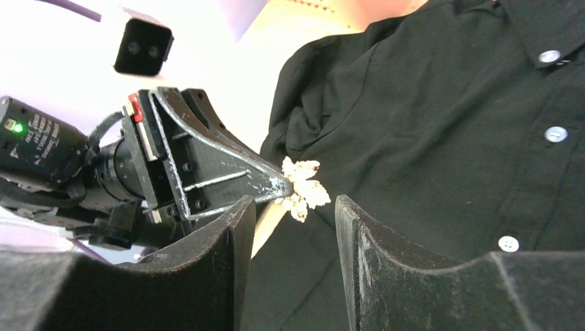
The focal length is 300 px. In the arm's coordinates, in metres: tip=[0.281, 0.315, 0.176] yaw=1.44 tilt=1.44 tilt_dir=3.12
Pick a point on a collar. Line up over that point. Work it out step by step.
Collar: pixel (547, 21)
Going straight down, the gripper lands at: (412, 256)
Gap right in the image ≈ 0.151 m
Gap up in the image ≈ 0.168 m
Image right, in the arm's axes = (cos(yaw), sin(yaw)) = (cos(1.44), sin(1.44)) = (0.130, 0.991)
Image up, in the arm's axes = (-sin(yaw), cos(yaw)) = (-0.991, 0.130)
Move = gap right × image right + gap up × image up = 0.151 × (0.130, 0.991) + 0.168 × (-0.991, 0.130) = (-0.147, 0.171) m
New position = tip + move = (0.281, 0.315) + (-0.147, 0.171) = (0.134, 0.486) m
Length of the move = √((-0.147)² + 0.171²) = 0.225 m
Lined up before moving (within 0.02 m)? 0.225 ≥ 0.02, so no
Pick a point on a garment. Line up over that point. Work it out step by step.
Garment: pixel (429, 103)
Going straight down, the gripper lands at: (412, 256)
Gap right in the image ≈ 0.047 m
Gap up in the image ≈ 0.140 m
Image right, in the arm's axes = (cos(yaw), sin(yaw)) = (cos(1.44), sin(1.44)) = (0.130, 0.991)
Image up, in the arm's axes = (-sin(yaw), cos(yaw)) = (-0.991, 0.130)
Move = gap right × image right + gap up × image up = 0.047 × (0.130, 0.991) + 0.140 × (-0.991, 0.130) = (-0.133, 0.065) m
New position = tip + move = (0.281, 0.315) + (-0.133, 0.065) = (0.148, 0.380) m
Length of the move = √((-0.133)² + 0.065²) = 0.148 m
Lined up before moving (within 0.02 m)? 0.148 ≥ 0.02, so no
